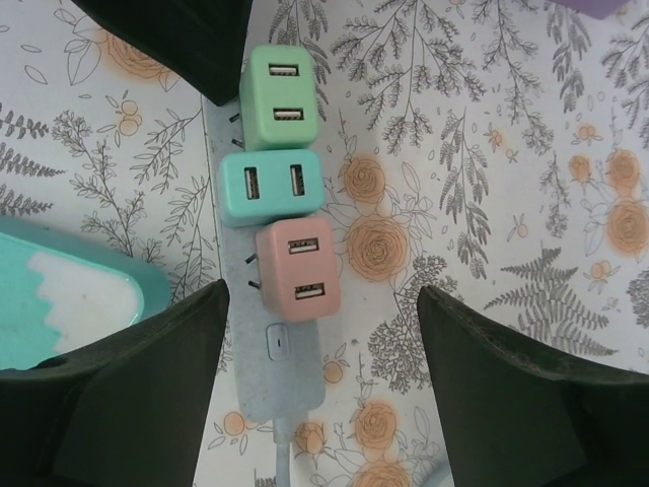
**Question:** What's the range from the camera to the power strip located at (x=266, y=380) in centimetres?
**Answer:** 20 cm or so.

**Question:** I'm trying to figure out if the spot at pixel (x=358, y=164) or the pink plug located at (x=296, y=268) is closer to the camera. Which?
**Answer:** The nearer one is the pink plug located at (x=296, y=268).

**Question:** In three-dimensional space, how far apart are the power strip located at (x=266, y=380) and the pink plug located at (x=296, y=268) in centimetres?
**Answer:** About 7 cm apart.

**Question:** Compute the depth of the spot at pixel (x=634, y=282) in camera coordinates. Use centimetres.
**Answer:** 29 cm.

